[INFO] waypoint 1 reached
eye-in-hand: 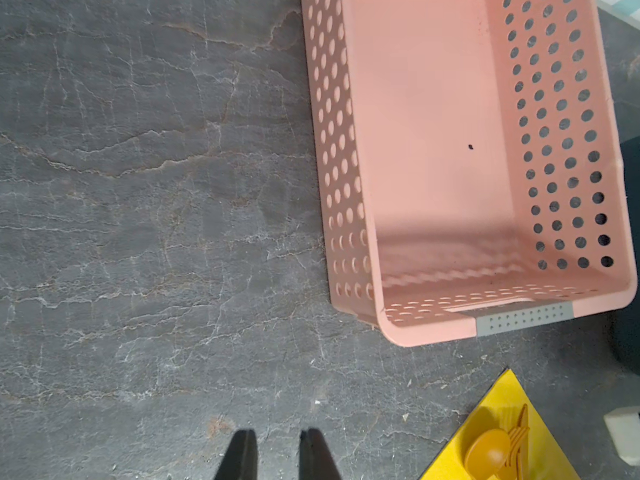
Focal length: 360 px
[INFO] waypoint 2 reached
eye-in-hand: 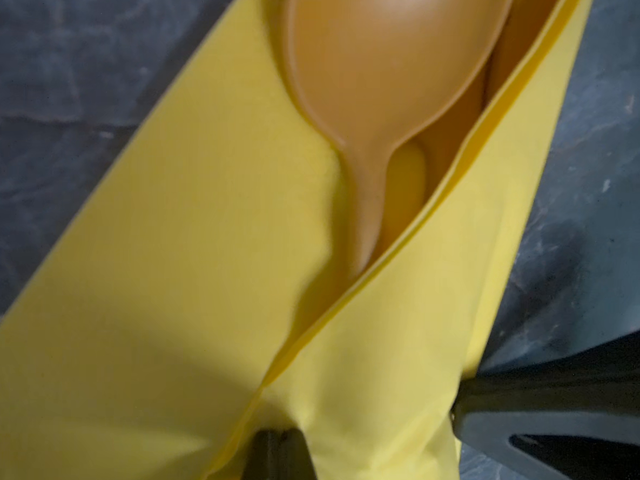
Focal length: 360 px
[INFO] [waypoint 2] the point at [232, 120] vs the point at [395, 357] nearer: The point at [232, 120]
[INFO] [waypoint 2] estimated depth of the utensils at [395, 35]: 2.6 in
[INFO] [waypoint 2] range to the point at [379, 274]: 3.4 in
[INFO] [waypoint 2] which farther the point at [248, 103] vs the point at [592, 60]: The point at [592, 60]
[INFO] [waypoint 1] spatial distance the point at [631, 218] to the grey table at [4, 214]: 20.3 in
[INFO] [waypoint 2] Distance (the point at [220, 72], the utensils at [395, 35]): 1.2 in
